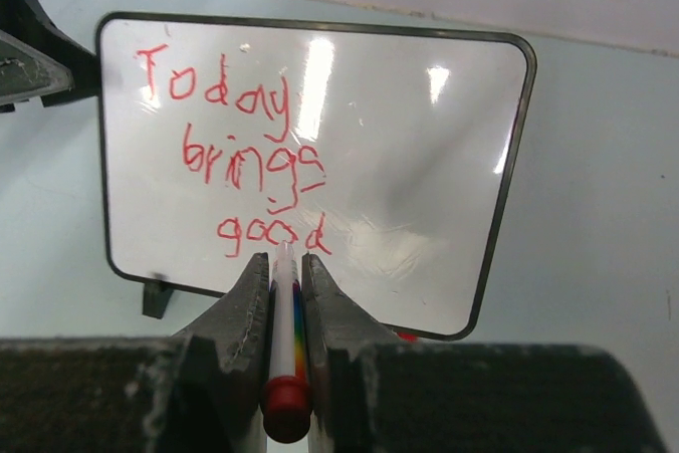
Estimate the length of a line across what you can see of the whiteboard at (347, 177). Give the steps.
True span: about 29.5 cm
Endpoints: (102, 162), (507, 188)
Span in pixels = sqrt((507 - 102)^2 + (188 - 162)^2) = 406 px
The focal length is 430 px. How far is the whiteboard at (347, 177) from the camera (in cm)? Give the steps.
Depth = focal length * true span / span in pixels = 430 * 29.5 / 406 = 31.2 cm
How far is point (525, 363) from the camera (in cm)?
3.4
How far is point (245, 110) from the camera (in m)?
0.302
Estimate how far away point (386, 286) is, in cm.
31.3
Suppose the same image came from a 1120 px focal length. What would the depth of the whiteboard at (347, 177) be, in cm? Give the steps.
Depth = focal length * true span / span in pixels = 1120 * 29.5 / 406 = 81.4 cm
